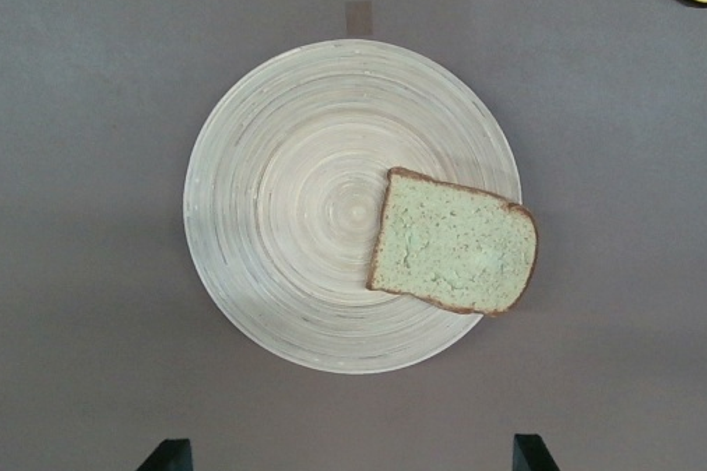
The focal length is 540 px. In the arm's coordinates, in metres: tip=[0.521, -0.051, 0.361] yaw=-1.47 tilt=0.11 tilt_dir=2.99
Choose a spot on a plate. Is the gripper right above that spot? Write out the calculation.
Plate: pixel (296, 148)
Where the gripper would land: (389, 236)
Error right in the image ≈ -0.084 m
Error up in the image ≈ 0.082 m
Image right, in the arm's axes = (cos(yaw), sin(yaw)) = (cos(-1.47), sin(-1.47)) = (0.101, -0.995)
Image up, in the arm's axes = (-sin(yaw), cos(yaw)) = (0.995, 0.101)
Move = error right × image right + error up × image up = -0.084 × (0.101, -0.995) + 0.082 × (0.995, 0.101) = (0.073, 0.092) m
Goal = tip + move = (0.521, -0.051) + (0.073, 0.092) = (0.594, 0.041) m
Distance to move = √(0.073² + 0.092²) = 0.117 m
Lined up (within 0.02 m)? 0.117 ≥ 0.02, so no
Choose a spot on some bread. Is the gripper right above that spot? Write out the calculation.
Bread: pixel (456, 246)
Where the gripper would land: (389, 236)
Error right in the image ≈ 0.060 m
Error up in the image ≈ -0.006 m
Image right, in the arm's axes = (cos(yaw), sin(yaw)) = (cos(-1.47), sin(-1.47)) = (0.101, -0.995)
Image up, in the arm's axes = (-sin(yaw), cos(yaw)) = (0.995, 0.101)
Move = error right × image right + error up × image up = 0.060 × (0.101, -0.995) + (-0.006) × (0.995, 0.101) = (0.000, -0.060) m
Goal = tip + move = (0.521, -0.051) + (0.000, -0.060) = (0.521, -0.111) m
Distance to move = √(0.000² + (-0.060)²) = 0.060 m
Lined up (within 0.02 m)? 0.060 ≥ 0.02, so no
